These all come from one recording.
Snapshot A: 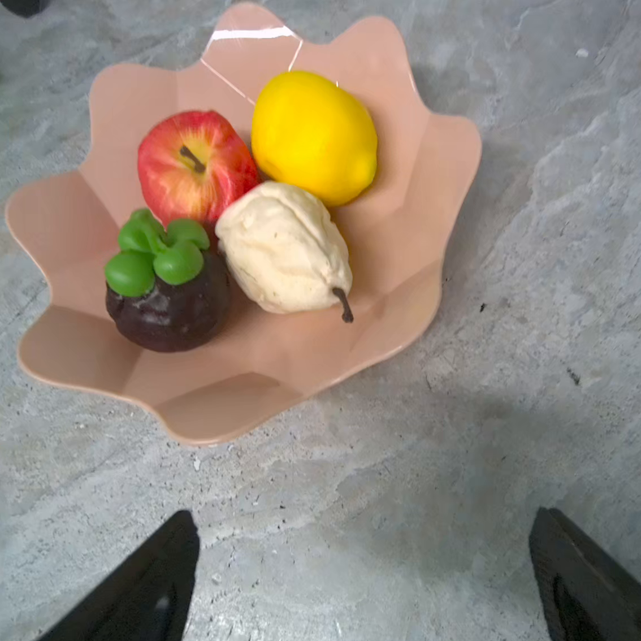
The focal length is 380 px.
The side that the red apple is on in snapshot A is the left.
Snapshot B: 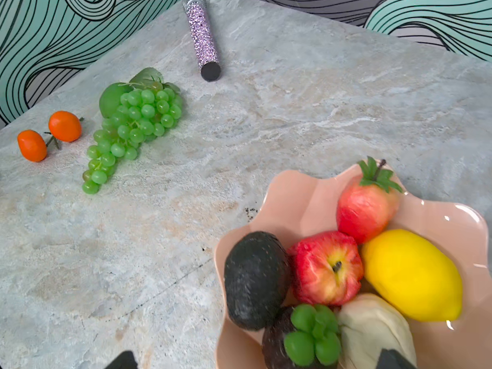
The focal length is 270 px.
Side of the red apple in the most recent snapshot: right.
